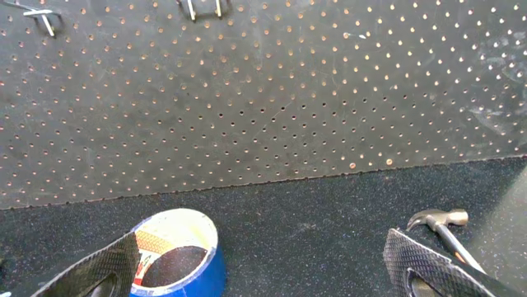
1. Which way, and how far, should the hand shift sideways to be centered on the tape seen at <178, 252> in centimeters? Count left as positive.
9.2
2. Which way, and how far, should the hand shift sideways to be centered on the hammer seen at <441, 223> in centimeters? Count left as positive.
-18.0
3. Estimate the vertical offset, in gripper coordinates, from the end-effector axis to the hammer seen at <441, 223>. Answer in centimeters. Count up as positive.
-12.0
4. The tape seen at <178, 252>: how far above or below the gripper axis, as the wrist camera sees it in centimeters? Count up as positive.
-15.8
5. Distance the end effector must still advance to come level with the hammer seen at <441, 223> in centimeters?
13.5
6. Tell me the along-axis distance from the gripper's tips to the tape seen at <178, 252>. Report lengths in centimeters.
12.6
